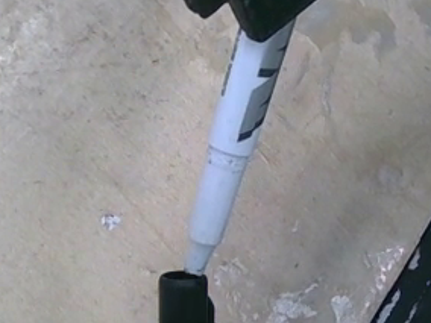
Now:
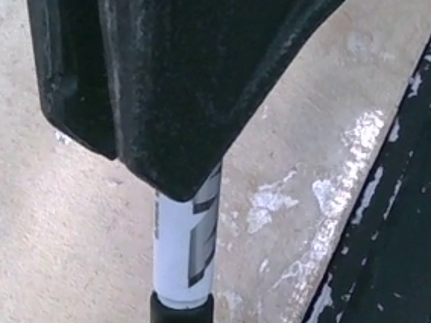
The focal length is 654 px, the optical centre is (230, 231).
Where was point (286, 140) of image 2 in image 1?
[311, 254]
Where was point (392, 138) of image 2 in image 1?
[411, 266]
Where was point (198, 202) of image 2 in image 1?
moved
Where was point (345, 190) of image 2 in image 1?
[361, 309]
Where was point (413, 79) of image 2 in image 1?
out of view
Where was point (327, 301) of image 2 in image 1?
out of view
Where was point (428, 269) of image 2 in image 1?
out of view
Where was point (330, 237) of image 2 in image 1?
out of view
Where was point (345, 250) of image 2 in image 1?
out of view
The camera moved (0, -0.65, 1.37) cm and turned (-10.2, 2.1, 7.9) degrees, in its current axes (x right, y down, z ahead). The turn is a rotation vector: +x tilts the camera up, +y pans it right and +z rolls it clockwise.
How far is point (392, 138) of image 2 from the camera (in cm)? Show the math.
Same point in image 1: (411, 266)
Lens distortion: small
Corrected for the turn = (411, 266) rotated by (10.2, -2.1, -7.9) degrees = (382, 126)
Shift in y = 126 - 138 = -12 px
Pixels from centre = 126 - 231 = -105 px
Depth = (focal length · move down - pixels from centre · move ahead) / shift = (654 · (-0.65) - (-105) · 1.37) / (-12) = (-425.1 - (-143.85)) / (-12) = -281.25 / (-12) = 23.4 cm
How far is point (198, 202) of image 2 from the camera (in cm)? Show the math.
Same point in image 1: it moved, so can't triangulate
Depth by eye ≈ 9.6 cm
